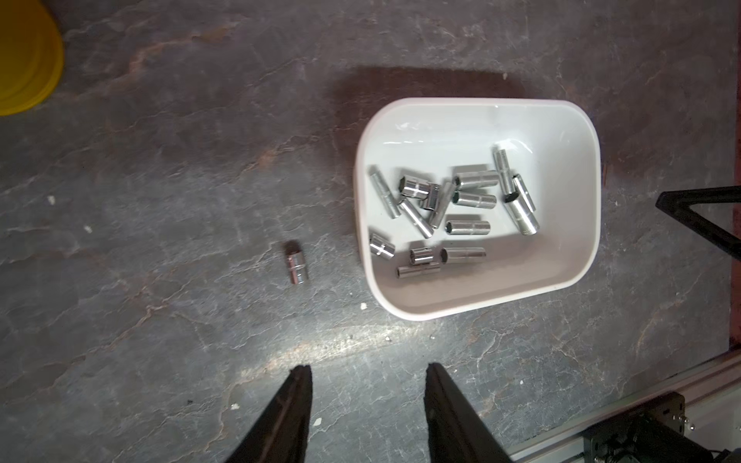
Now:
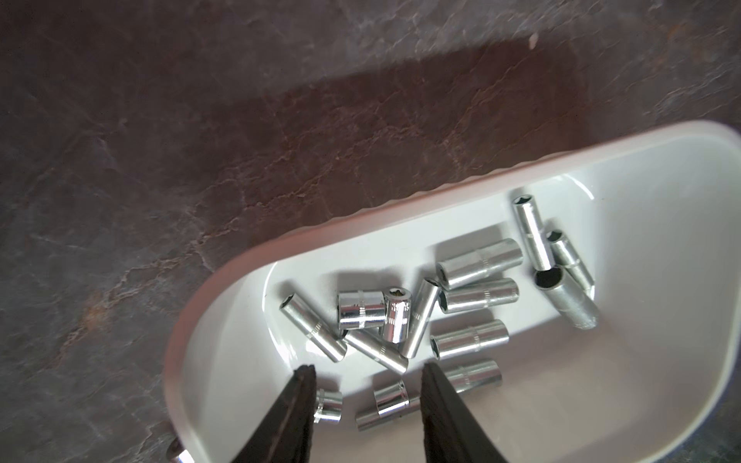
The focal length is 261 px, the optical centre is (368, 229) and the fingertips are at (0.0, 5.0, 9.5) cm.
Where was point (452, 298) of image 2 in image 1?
[462, 195]
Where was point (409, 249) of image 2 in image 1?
[439, 164]
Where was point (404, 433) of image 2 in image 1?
[426, 284]
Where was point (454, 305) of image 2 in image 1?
[462, 199]
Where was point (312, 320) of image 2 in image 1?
[385, 188]
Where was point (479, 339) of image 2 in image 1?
[475, 226]
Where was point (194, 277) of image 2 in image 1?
[325, 150]
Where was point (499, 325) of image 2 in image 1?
[485, 222]
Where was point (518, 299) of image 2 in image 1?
[495, 207]
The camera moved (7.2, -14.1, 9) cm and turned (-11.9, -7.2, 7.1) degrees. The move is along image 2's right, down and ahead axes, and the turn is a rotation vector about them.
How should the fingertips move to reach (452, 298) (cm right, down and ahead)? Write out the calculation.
Same point in image 1: (462, 195)
Lens distortion: small
With the camera's turn undone = (462, 195) rotated by (11.9, 7.2, -7.1) degrees = (499, 119)
Shift in y = 119 - 298 = -179 px
Pixels from centre = 119 - 229 = -110 px
Depth = (focal length * move down - pixels from centre * move ahead) / shift = (261 * (-14.1) - (-110) * 9) / (-179) = (-3680.1 - (-990)) / (-179) = -2690.1 / (-179) = 15.0 cm
Right of the camera: about 4.9 cm
Down from the camera: about 3.7 cm
From the fingertips = (right, down, depth) - fingertips = (4.9, 3.7, 15.0) - (0.0, 5.0, 9.5) = (4.9, -1.3, 5.5) cm
Is that point where the fingertips would close? no
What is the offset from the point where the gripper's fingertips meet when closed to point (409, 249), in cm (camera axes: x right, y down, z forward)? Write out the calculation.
Same point in image 1: (439, 164)
Lens distortion: small
With the camera's turn undone = (439, 164) rotated by (11.9, 7.2, -7.1) degrees = (470, 86)
Shift in y = 86 - 249 = -163 px
Pixels from centre = 86 - 229 = -143 px
Depth = (focal length * move down - pixels from centre * move ahead) / shift = (261 * (-14.1) - (-143) * 9) / (-163) = (-3680.1 - (-1287)) / (-163) = -2393.1 / (-163) = 14.7 cm
Right of the camera = (x - centre x) * depth / focal length = (409 - 368) * 14.7 / 261 = 2.3 cm
Down from the camera = (y - centre y) * depth / focal length = (249 - 229) * 14.7 / 261 = 1.1 cm
From the fingertips = (right, down, depth) - fingertips = (2.3, 1.1, 14.7) - (0.0, 5.0, 9.5) = (2.3, -3.9, 5.2) cm
Is that point where the fingertips would close? no
